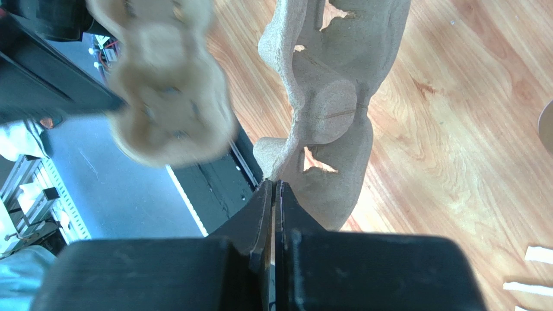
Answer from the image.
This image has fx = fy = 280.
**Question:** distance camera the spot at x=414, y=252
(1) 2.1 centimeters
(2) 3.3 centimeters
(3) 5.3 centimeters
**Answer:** 2

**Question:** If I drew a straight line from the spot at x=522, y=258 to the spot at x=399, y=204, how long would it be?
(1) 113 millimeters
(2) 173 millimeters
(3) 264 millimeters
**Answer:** 1

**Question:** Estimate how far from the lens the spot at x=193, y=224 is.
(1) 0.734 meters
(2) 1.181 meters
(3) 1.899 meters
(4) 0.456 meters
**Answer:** 4

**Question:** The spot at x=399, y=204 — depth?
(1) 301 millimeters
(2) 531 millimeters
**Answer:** 1

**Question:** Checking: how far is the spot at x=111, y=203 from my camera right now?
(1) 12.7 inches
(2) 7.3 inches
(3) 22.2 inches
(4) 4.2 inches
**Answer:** 3

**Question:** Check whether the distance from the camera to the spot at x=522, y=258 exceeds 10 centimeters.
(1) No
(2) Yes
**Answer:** 2

